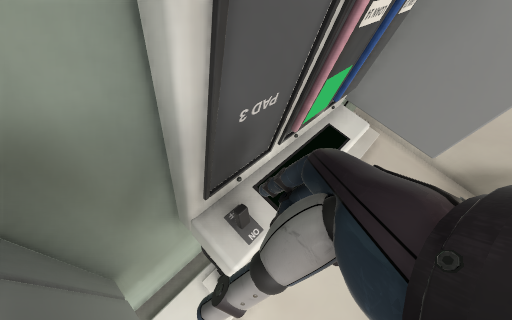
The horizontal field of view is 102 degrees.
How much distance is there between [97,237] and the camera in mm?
169

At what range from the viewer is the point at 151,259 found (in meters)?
0.30

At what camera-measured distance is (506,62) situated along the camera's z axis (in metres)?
0.31

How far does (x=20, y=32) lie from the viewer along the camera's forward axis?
0.216ft

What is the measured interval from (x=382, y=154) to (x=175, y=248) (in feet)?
3.10

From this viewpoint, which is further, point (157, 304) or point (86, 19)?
point (157, 304)

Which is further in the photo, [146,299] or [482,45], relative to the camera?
[146,299]

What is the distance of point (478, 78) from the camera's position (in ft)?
1.10

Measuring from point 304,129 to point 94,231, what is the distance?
278 millimetres

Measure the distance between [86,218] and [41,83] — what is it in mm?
103

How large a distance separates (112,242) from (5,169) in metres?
0.13

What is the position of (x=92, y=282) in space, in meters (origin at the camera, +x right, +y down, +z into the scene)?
(-0.140, 0.105, 0.179)

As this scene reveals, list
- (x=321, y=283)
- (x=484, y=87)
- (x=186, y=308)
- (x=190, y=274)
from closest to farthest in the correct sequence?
(x=484, y=87) → (x=186, y=308) → (x=190, y=274) → (x=321, y=283)

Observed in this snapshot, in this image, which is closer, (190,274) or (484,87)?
(484,87)

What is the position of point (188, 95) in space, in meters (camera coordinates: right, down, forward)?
(-0.031, -0.030, 0.096)

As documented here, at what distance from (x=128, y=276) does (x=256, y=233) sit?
0.646 feet

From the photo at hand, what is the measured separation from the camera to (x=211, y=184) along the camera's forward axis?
7.50 inches

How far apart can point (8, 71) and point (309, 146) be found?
0.990ft

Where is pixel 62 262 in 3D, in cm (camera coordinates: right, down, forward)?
(-14.0, 7.4, 15.1)

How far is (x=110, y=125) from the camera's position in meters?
0.11

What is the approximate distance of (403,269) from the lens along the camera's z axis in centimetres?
4.5

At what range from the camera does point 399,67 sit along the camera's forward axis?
399 mm

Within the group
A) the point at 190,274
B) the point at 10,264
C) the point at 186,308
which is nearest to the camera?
the point at 10,264
